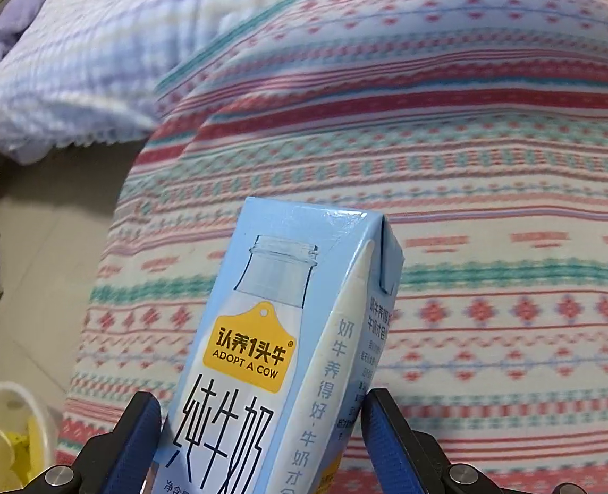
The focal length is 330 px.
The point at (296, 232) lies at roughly 10.3 cm from the camera.
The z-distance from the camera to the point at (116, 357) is 22.5 cm.
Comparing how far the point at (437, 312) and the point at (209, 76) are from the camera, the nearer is the point at (437, 312).
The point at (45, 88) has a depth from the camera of 47.8 cm.
